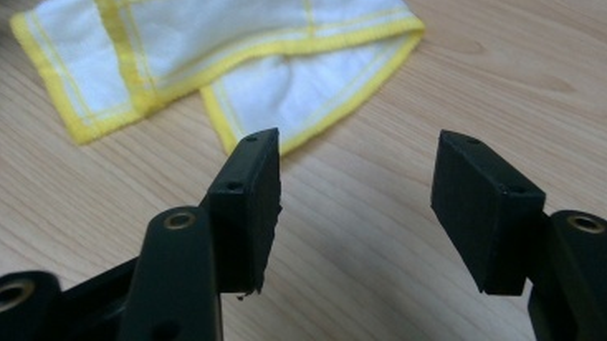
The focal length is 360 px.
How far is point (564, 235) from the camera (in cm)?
6.6
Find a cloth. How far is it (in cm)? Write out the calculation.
Position in the image: (275, 27)
Endpoints: (23, 48), (412, 48)
Apparent size = 412 - 23 = 389 px
True size ≈ 19.5 cm
Distance = focal length × true size / apparent size = 360 × 19.5 / 389 = 18.0 cm
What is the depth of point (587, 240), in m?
0.064
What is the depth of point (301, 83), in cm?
18.0
